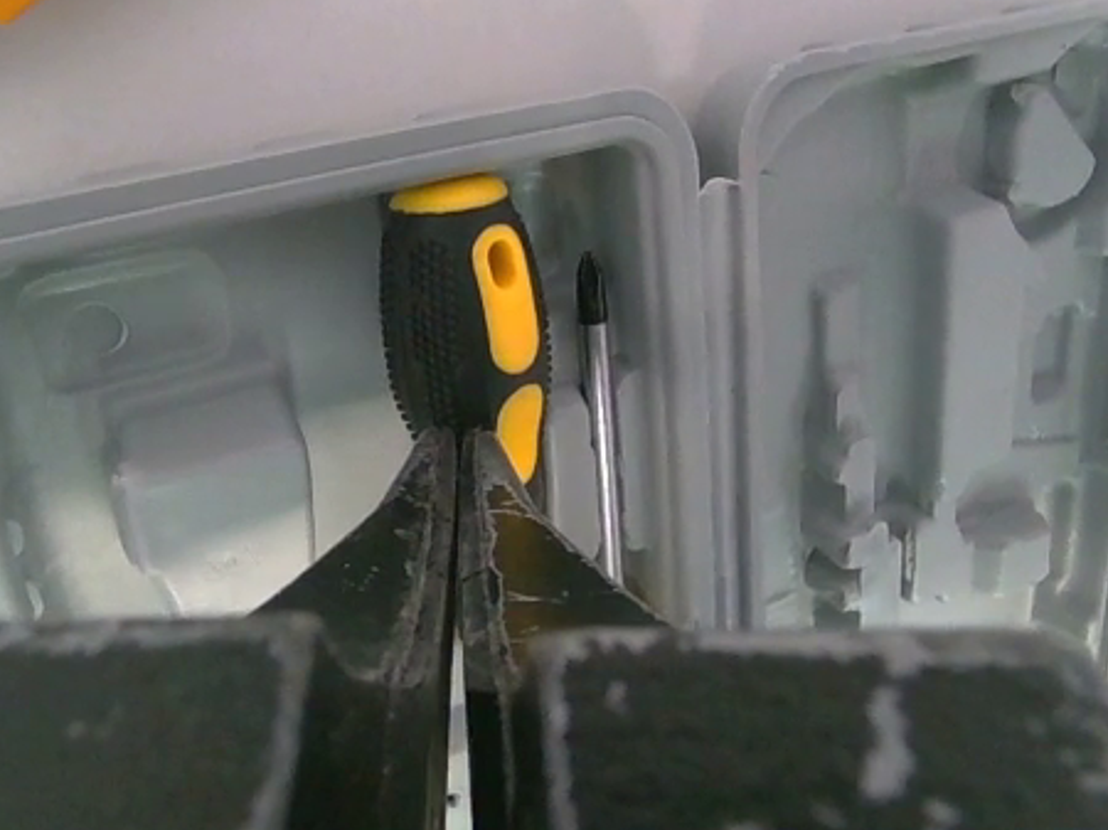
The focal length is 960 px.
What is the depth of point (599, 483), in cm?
17.4
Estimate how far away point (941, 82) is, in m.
0.190
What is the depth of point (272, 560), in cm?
15.8
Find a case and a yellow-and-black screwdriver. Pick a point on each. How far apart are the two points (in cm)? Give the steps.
Case: at (909, 402), depth ≈ 20.5 cm
Yellow-and-black screwdriver: at (466, 333), depth ≈ 14.1 cm
Offset across the image ≈ 9.6 cm
Depth offset = 20.5 − 14.1 = 6.4 cm
Straight-line distance = √(offset across the image² + depth offset²) = √(9.6² + 6.4²) = 11.5 cm
